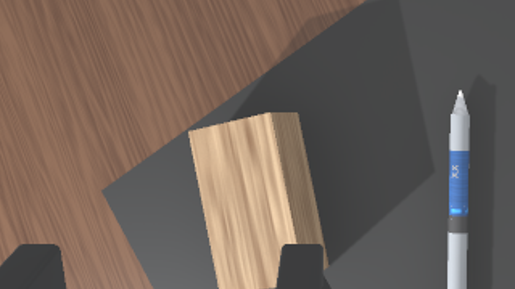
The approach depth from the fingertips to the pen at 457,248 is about 0.131 metres.
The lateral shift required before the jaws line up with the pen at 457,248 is 0.090 metres to the right.
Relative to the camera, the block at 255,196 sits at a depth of 0.289 metres.
